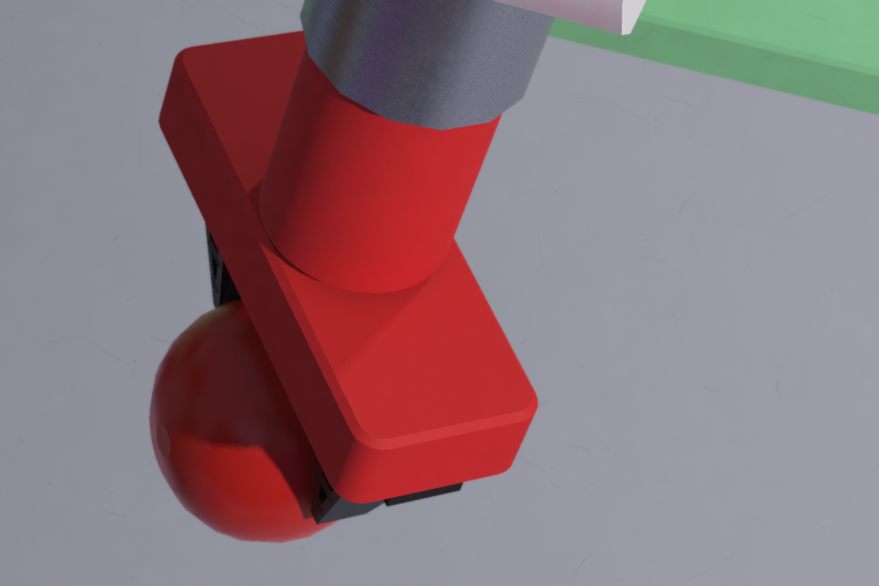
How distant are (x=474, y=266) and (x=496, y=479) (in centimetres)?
17.0

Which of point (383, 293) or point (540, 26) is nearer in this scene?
point (540, 26)

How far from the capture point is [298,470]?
85.8 centimetres

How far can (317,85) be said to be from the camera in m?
0.772

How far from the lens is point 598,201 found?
229.0cm

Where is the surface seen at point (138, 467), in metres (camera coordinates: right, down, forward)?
(-0.204, 0.118, 2.172)

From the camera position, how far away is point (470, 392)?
0.802m

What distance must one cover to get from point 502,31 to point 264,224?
107 millimetres

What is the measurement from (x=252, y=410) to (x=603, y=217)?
1.441 metres

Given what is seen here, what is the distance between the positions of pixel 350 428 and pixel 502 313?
145.4 cm

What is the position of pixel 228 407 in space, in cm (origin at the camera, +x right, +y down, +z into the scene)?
(-5.6, 3.1, 85.6)

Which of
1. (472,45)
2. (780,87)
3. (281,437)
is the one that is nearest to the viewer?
(472,45)

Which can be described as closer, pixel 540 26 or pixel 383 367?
pixel 540 26

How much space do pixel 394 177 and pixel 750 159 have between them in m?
1.554

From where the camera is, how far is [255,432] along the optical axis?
854 millimetres

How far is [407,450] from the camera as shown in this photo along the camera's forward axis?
790 mm

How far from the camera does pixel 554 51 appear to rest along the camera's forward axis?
2.357 meters

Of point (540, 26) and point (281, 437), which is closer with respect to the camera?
point (540, 26)

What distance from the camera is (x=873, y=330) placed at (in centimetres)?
223.9

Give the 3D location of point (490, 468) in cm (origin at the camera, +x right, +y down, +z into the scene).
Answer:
(1.3, 4.5, 81.5)

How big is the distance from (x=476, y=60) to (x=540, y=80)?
1.606 metres

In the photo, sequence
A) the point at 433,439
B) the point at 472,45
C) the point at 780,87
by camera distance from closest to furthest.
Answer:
the point at 472,45, the point at 433,439, the point at 780,87

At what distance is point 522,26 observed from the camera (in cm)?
73.9
